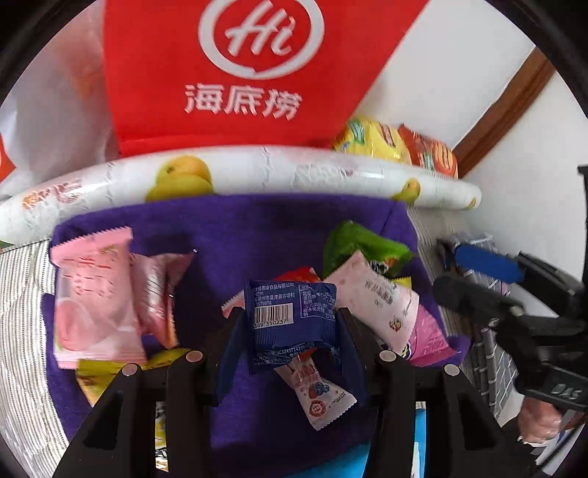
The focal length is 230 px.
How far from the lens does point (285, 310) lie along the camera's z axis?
112 millimetres

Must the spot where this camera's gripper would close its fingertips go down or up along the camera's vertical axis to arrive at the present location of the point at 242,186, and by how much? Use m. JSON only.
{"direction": "up", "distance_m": 0.088}

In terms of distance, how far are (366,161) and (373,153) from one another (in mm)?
83

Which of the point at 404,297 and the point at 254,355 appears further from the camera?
the point at 404,297

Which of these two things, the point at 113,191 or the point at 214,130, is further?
the point at 214,130

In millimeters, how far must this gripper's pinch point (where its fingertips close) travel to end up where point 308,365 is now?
47

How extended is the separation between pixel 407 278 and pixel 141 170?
25.8cm

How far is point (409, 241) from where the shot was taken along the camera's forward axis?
0.732ft

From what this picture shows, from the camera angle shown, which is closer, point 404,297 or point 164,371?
point 164,371

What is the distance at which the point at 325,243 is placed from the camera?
0.711ft

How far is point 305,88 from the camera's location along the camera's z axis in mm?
148

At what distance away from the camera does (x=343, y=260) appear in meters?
0.185

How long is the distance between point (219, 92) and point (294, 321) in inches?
6.71

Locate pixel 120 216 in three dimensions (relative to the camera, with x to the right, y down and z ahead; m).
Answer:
(-0.127, -0.030, 0.133)

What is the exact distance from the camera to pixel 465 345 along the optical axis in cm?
17.4

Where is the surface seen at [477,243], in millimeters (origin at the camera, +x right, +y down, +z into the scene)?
(336, -21, 302)

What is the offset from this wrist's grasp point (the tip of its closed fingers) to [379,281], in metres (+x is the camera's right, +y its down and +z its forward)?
(0.064, -0.016, 0.022)

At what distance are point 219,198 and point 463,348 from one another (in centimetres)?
27.8

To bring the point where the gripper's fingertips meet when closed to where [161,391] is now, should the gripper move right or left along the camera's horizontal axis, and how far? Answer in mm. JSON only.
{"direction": "left", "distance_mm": 46}

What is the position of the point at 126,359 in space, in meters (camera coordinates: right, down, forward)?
(-0.071, 0.045, 0.071)

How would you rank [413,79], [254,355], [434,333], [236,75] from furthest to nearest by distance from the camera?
[413,79] > [434,333] > [236,75] > [254,355]

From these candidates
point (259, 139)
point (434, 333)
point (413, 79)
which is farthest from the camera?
point (413, 79)

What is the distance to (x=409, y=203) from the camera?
10.10 inches

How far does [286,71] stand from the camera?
0.129 m

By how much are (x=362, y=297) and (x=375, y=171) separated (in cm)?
13.7

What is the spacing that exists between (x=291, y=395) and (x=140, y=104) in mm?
255

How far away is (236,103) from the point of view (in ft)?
0.487
